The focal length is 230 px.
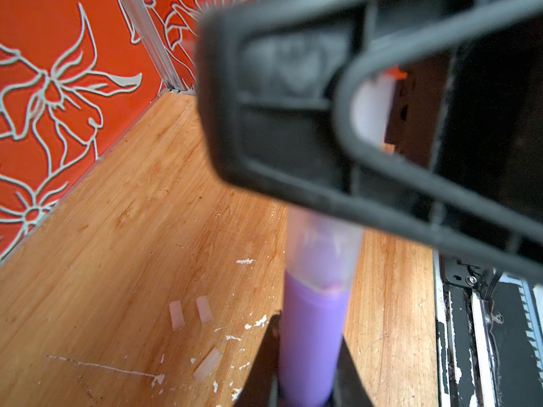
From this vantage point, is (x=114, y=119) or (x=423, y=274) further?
(x=114, y=119)

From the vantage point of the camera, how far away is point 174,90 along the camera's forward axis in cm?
73.4

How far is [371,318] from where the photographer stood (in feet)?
1.034

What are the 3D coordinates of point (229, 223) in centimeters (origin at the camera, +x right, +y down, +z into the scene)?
(-7.4, 3.3, 43.2)

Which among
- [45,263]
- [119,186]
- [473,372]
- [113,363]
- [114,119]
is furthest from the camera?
[114,119]

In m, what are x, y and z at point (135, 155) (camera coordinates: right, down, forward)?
(-0.308, -0.104, 0.562)

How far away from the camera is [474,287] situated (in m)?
0.305

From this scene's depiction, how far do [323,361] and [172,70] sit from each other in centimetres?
82.6

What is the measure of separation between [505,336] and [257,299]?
0.343 m

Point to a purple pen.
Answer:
(313, 338)

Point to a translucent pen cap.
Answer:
(322, 246)

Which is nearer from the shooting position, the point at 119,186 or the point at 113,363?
the point at 113,363

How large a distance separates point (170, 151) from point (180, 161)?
0.156 ft

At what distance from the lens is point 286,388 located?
71 mm

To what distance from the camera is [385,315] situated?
31.4 cm

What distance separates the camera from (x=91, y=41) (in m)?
0.536

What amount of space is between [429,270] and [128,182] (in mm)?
595

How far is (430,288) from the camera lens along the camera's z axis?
321mm

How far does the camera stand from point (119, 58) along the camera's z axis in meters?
0.596
